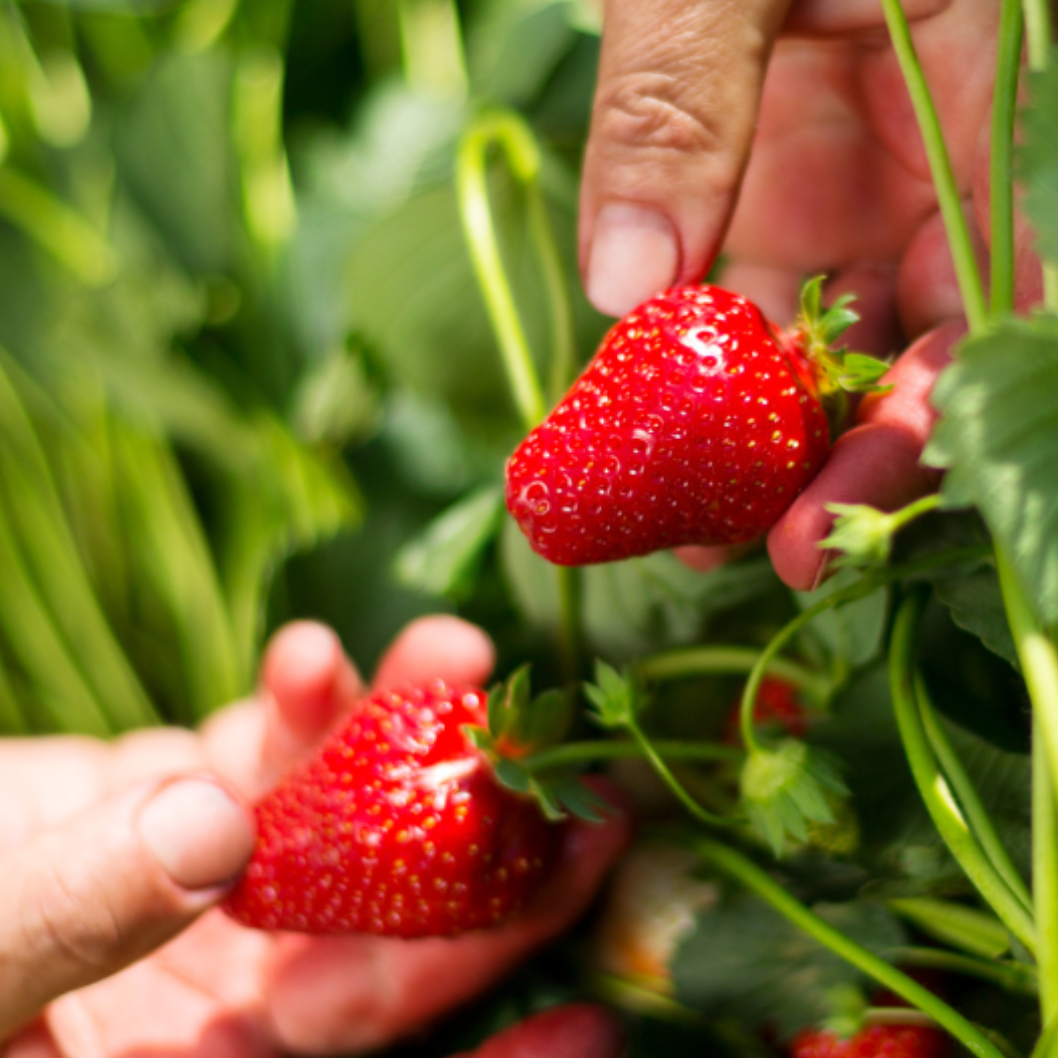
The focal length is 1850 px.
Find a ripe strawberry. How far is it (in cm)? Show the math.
Location: (680, 431)
Edge pixels: (521, 525), (849, 318)
Size in the image = √((849 - 521)² + (525 - 318)²) = 388 px
Actual size ≈ 4.6 cm
Depth = focal length × actual size / size in the image = 1850 × 4.6 / 388 = 21.9 cm
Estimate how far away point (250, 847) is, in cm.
25.3
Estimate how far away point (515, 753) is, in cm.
25.4
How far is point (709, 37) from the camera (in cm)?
24.1
